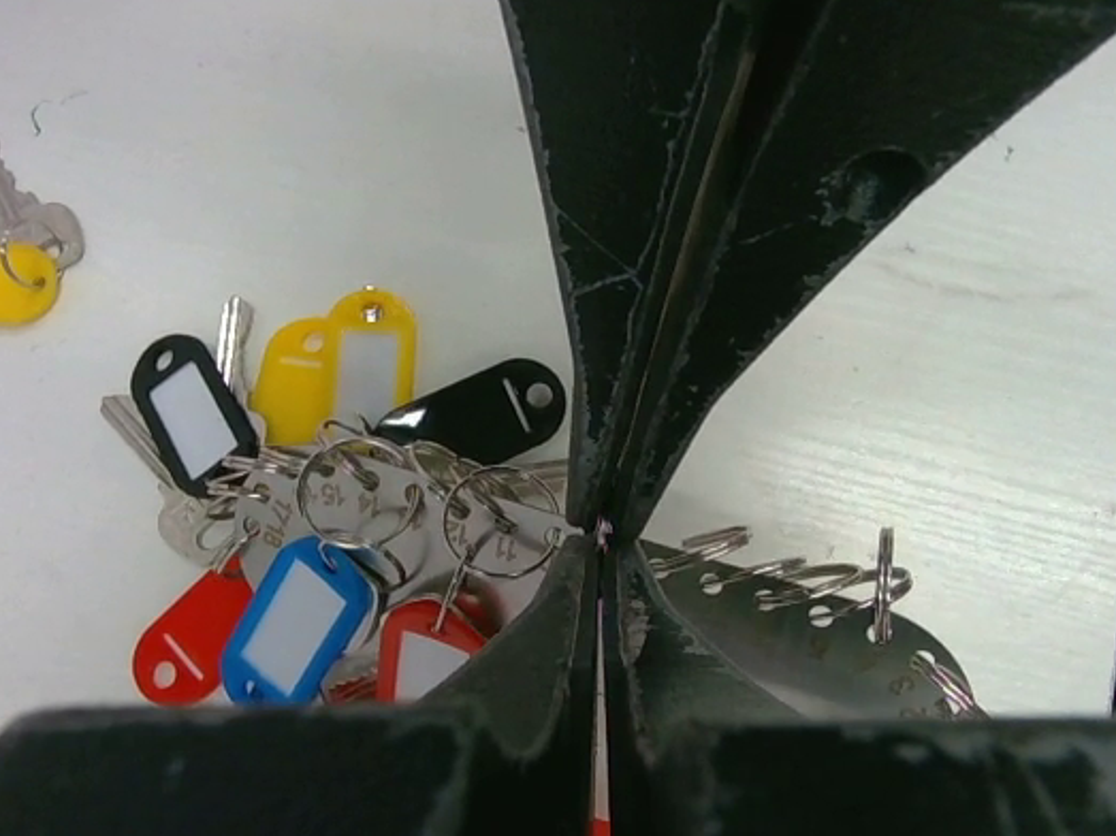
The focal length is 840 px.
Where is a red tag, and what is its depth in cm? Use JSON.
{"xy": [419, 653], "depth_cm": 15.8}
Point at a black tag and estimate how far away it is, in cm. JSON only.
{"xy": [197, 423], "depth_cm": 20.4}
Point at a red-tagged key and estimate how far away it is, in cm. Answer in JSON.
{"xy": [178, 653], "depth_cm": 19.1}
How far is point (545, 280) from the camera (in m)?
0.21
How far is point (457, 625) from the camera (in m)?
0.16
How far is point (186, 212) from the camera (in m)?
0.22
